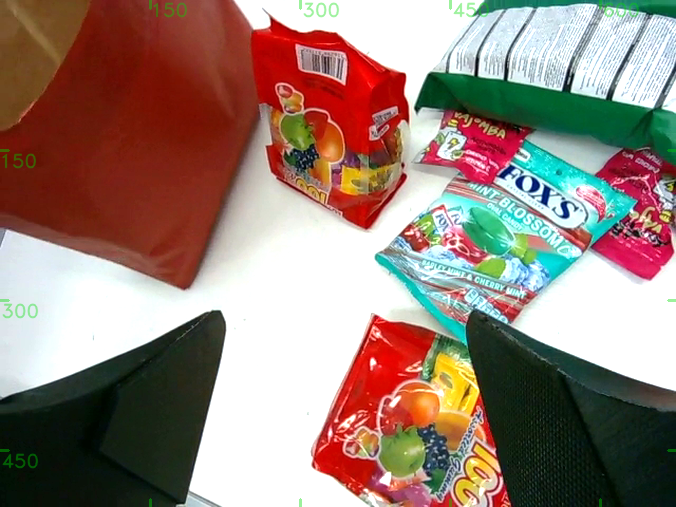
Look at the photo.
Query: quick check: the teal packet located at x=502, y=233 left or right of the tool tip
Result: Looks like right.
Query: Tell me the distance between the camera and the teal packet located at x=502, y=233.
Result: I'd estimate 35.3 centimetres.
